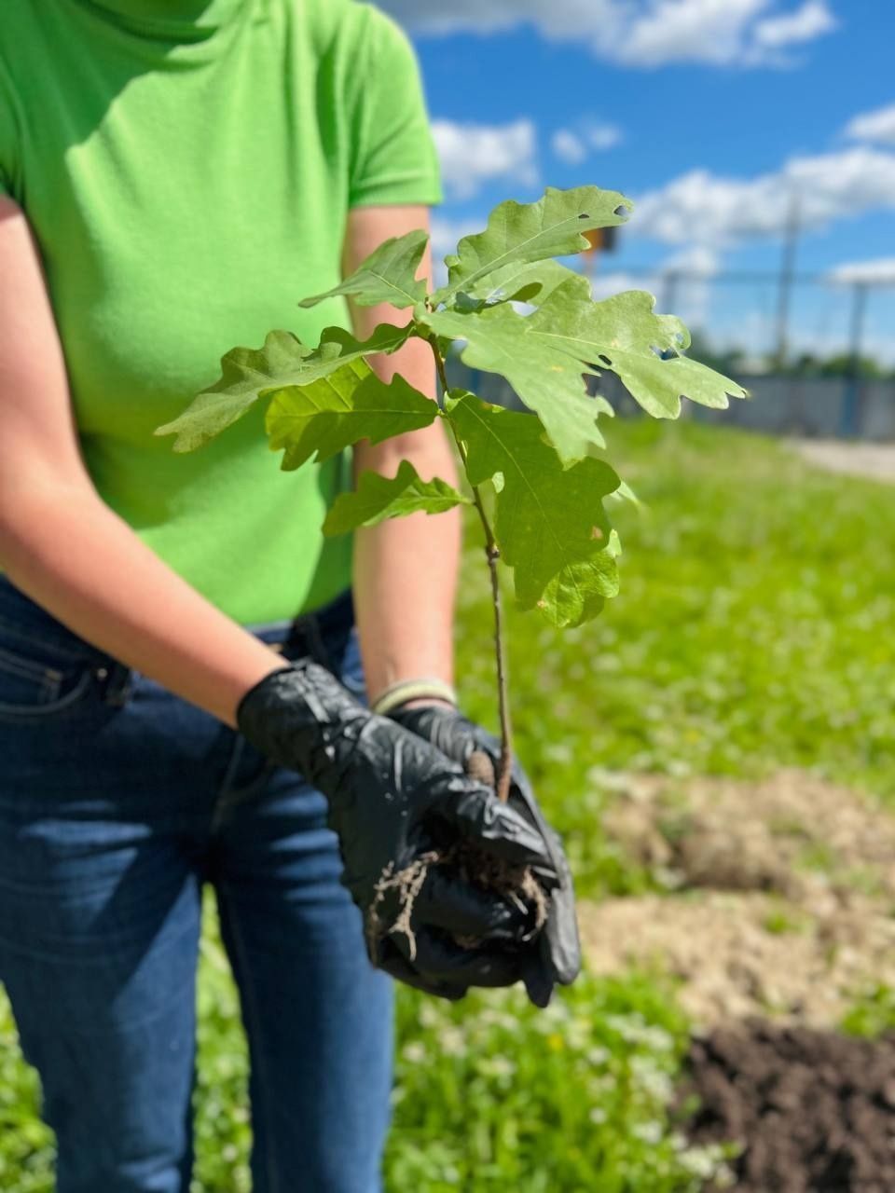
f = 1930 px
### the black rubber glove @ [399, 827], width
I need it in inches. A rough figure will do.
Approximately 4 in.

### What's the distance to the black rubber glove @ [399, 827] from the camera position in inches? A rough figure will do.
The depth is 45 in.

